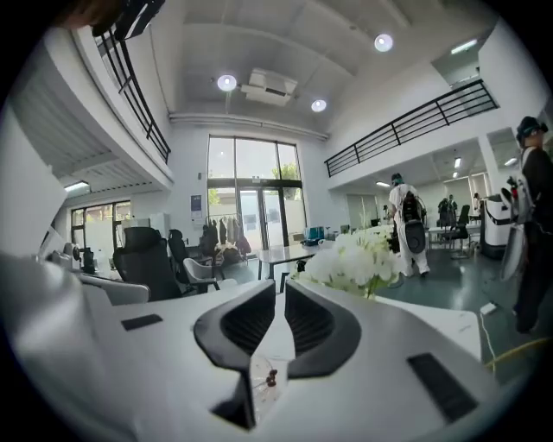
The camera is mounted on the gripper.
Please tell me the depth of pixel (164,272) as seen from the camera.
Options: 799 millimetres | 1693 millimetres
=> 799 millimetres
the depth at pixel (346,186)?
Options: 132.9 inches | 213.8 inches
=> 213.8 inches
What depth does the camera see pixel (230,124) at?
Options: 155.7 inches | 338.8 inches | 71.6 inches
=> 155.7 inches
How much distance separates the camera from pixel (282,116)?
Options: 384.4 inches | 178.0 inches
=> 178.0 inches
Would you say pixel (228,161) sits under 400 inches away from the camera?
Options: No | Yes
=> Yes
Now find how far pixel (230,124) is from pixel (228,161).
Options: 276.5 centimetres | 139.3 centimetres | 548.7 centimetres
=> 139.3 centimetres
